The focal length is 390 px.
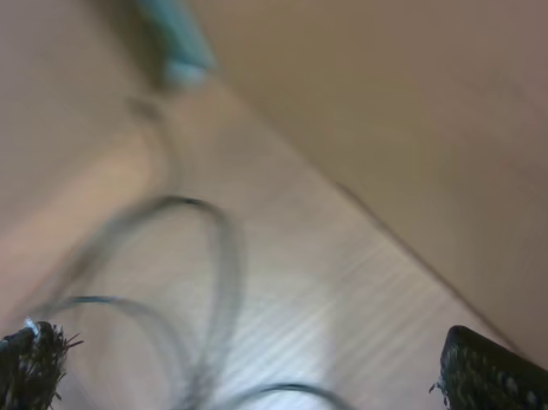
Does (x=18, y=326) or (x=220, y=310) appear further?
(x=18, y=326)

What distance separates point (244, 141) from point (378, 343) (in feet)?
0.703

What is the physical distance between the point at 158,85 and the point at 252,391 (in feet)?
1.051

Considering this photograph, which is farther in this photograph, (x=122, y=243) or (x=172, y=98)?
(x=172, y=98)

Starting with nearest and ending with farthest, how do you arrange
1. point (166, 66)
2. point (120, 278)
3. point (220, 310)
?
point (220, 310) < point (120, 278) < point (166, 66)

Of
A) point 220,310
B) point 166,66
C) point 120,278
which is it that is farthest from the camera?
point 166,66

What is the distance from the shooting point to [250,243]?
0.328 metres

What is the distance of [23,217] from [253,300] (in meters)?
0.275

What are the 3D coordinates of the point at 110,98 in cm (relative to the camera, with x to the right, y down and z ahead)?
(-16.8, -11.0, 38.7)

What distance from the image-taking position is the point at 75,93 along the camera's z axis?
358 millimetres

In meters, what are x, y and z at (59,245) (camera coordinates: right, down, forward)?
(-0.213, 0.040, 0.371)

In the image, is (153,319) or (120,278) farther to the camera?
(120,278)

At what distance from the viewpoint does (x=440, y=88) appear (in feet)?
0.507

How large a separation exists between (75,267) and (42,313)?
5.0cm

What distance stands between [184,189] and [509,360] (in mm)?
323

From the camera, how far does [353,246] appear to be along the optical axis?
1.015 ft

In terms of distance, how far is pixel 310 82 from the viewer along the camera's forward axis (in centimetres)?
24.4

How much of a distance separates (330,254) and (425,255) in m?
0.070

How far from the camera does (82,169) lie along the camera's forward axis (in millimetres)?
406

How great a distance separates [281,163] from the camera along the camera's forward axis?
0.355 meters

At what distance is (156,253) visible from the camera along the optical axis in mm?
344

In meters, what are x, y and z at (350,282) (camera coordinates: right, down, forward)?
(0.059, 0.060, 0.298)

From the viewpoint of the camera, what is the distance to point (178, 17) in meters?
0.374
